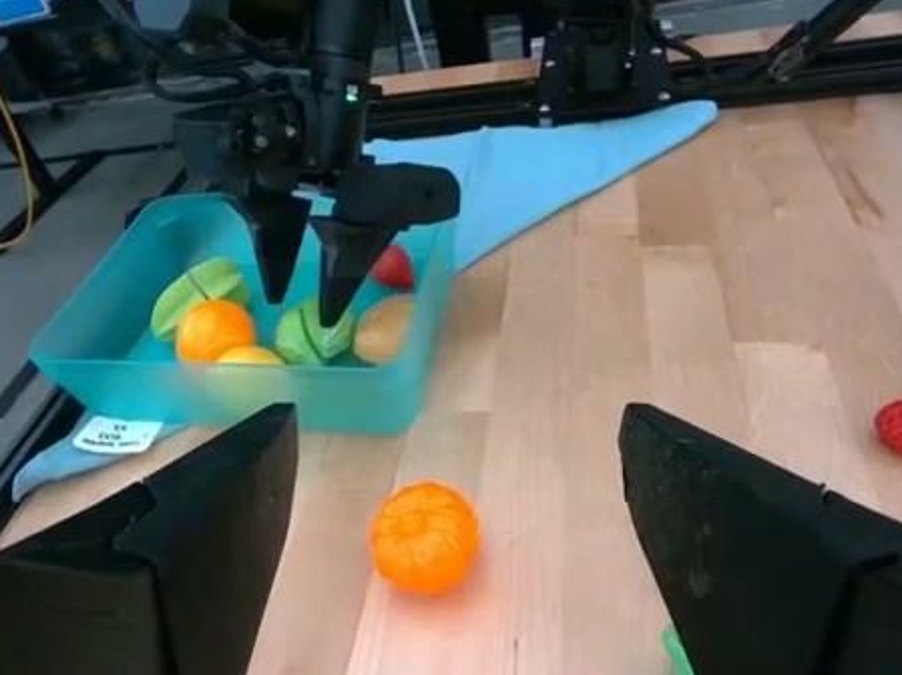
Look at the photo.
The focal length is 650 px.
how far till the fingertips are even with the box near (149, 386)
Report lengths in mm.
About 262 mm.
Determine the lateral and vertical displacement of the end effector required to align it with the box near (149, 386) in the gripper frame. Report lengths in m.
0.166 m left; 0.116 m down.
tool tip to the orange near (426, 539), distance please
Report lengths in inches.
About 7.6 in.
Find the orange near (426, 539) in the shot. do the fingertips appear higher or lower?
Higher.
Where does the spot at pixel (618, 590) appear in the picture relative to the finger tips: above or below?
Below.
